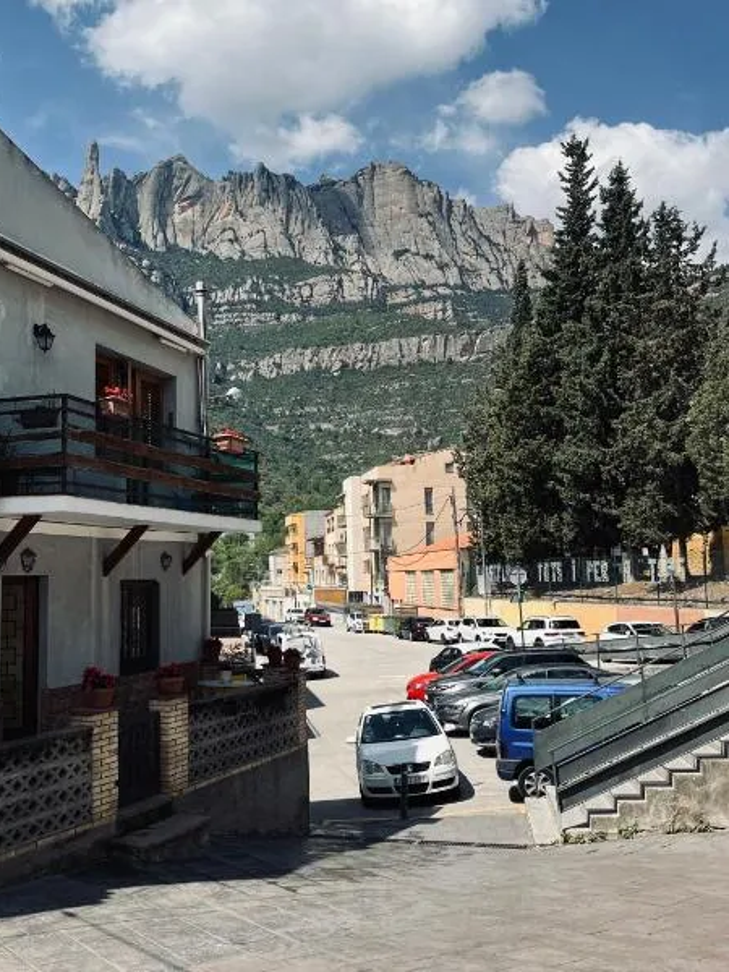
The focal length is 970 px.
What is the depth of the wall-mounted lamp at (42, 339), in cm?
1236.7
